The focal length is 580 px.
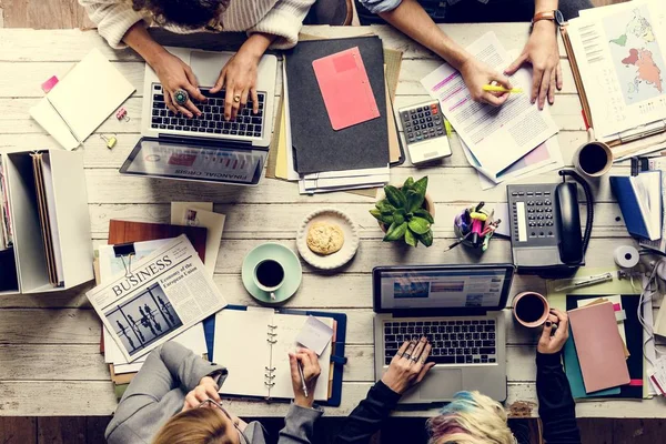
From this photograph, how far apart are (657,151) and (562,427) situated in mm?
775

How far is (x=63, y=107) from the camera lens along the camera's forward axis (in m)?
1.56

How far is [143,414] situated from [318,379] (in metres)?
0.44

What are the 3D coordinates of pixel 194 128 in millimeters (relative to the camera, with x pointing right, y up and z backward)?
(-362, 246, -1526)

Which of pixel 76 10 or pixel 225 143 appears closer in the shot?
pixel 225 143

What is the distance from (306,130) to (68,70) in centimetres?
67

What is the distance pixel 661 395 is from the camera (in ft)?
4.99

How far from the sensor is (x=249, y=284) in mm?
1539

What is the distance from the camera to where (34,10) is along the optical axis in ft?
7.38

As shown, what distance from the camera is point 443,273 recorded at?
138 centimetres

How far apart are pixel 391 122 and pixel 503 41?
38 cm

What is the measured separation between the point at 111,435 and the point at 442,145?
3.67 ft

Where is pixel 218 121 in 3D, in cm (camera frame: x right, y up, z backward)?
(-30, 27, -154)

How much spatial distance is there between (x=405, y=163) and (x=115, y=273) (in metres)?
0.83

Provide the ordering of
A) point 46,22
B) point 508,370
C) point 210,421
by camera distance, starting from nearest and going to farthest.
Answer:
point 210,421
point 508,370
point 46,22

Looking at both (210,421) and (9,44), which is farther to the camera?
(9,44)

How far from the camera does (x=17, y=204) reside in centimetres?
136

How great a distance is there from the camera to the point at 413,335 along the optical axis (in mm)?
1529

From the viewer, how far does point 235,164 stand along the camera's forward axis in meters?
1.50

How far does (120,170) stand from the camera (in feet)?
5.00

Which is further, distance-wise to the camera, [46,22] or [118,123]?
[46,22]

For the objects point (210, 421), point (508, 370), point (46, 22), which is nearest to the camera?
point (210, 421)

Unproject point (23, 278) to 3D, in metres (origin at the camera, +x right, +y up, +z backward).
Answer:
(-0.72, -0.13, -1.35)
